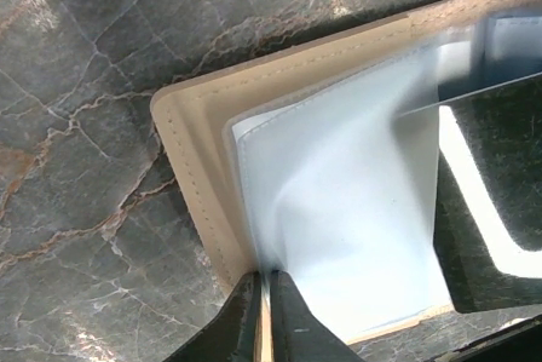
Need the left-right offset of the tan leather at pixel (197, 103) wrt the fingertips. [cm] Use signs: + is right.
-1.4
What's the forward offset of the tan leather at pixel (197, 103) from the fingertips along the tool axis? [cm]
1.2
